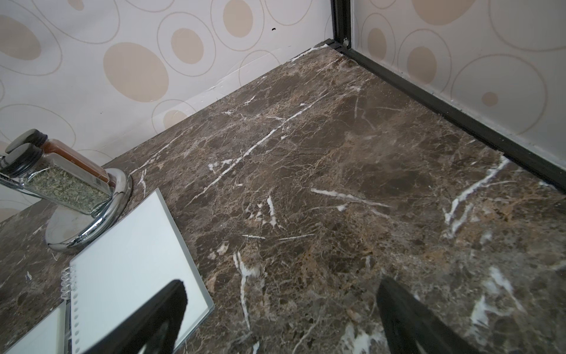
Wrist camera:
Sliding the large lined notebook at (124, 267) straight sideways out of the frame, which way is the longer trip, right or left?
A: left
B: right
B
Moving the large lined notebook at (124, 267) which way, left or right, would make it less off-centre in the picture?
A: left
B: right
B
